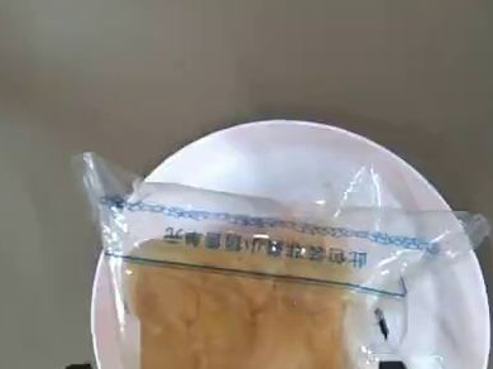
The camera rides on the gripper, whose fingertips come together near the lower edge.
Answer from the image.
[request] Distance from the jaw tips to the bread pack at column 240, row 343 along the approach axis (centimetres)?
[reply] 2.3 cm
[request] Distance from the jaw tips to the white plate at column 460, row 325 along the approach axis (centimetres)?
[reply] 5.4 cm
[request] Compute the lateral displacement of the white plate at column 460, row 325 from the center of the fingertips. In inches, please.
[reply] right by 3.6 in
